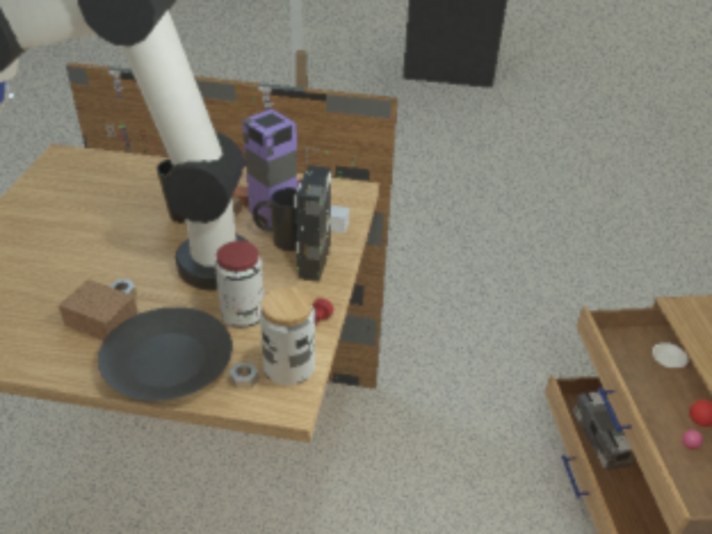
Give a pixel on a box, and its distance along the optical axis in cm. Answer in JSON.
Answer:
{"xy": [313, 222], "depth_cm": 127.3}

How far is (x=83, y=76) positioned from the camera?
175.5 centimetres

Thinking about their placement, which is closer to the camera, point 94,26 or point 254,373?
point 94,26

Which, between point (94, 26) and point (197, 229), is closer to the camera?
point (94, 26)

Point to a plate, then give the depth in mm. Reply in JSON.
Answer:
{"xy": [165, 354], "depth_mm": 1194}

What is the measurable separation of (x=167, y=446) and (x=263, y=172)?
0.989 meters

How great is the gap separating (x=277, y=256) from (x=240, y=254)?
22.0 cm

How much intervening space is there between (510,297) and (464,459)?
2.368ft

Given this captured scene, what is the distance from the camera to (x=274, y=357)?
43.96 inches

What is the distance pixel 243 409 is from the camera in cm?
111.6

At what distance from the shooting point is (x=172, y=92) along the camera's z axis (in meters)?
1.131

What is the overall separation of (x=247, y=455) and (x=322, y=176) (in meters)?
1.026

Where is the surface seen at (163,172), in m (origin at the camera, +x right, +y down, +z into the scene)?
(-0.368, -0.179, 1.451)

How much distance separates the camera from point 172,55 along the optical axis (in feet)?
3.644

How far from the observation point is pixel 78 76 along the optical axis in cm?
175.7

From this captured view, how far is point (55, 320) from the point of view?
1.254 meters

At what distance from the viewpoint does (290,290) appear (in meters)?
1.118

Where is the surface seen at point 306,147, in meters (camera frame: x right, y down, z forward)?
(-0.115, -0.275, 1.767)
